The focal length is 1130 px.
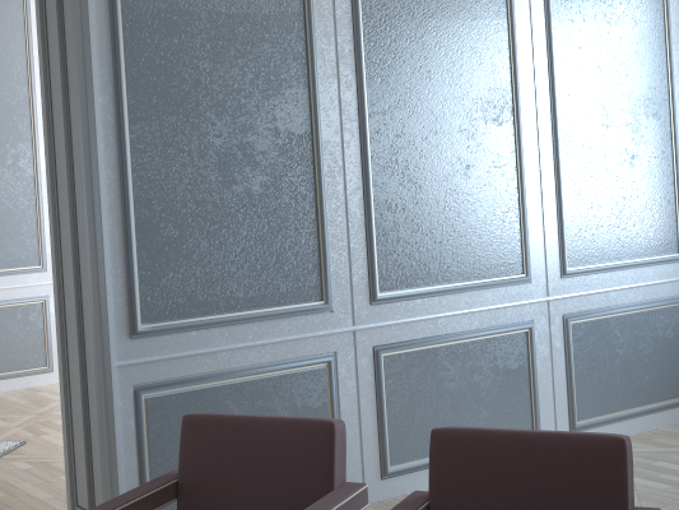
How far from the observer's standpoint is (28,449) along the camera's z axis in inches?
217

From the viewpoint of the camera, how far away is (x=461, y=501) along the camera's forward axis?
263 cm

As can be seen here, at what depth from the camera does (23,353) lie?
285 inches

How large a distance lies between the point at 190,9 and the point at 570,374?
2301 millimetres

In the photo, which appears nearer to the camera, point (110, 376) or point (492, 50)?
point (110, 376)

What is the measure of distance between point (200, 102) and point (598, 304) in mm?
2133

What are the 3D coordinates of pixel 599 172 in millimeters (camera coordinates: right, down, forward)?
(1140, -365, 5044)

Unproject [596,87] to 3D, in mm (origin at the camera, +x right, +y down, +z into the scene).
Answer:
(1131, -741, 5028)

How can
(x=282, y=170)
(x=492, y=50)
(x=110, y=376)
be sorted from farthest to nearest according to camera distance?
(x=492, y=50)
(x=282, y=170)
(x=110, y=376)

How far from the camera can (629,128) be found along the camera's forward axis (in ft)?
16.9

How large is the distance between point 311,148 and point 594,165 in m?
1.51

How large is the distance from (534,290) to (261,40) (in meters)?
1.64

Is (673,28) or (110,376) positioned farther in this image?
(673,28)

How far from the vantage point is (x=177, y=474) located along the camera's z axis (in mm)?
3012

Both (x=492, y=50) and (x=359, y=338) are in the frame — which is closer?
(x=359, y=338)

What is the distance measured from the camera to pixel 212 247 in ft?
12.8

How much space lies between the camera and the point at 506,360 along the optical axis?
4725 millimetres

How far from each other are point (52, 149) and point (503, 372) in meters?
2.07

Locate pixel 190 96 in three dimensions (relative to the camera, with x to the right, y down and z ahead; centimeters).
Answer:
(-51, -54, 383)

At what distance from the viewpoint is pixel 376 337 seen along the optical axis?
14.2ft

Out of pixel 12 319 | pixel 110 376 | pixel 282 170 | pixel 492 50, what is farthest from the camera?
pixel 12 319

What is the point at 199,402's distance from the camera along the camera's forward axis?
3872mm

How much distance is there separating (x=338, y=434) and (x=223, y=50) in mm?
1623
